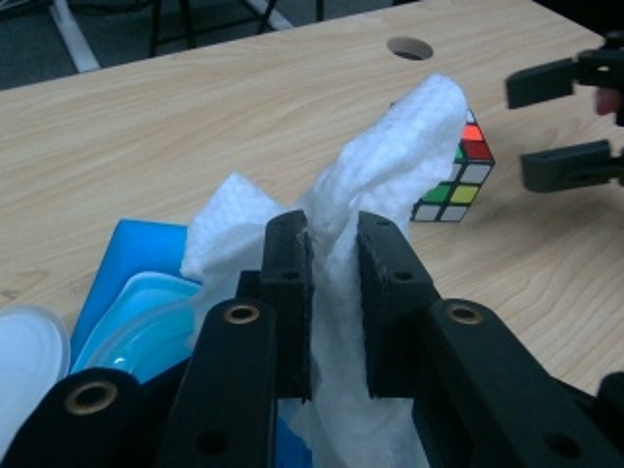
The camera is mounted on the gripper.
camera range to the pack seen at (123, 264) - 7 inches
distance from the cube seen at (461, 176) to the white wipe seen at (392, 147) - 7 inches
d(pixel (587, 121), the pack seen at (123, 264)) - 17 inches
the cube seen at (461, 176) observed depth - 10 inches
the white wipe seen at (392, 147) depth estimate - 4 inches
depth of pixel (472, 320) - 3 inches
pixel (205, 26) camera distance - 61 inches
farthest of pixel (30, 133) and pixel (119, 34) - pixel (119, 34)
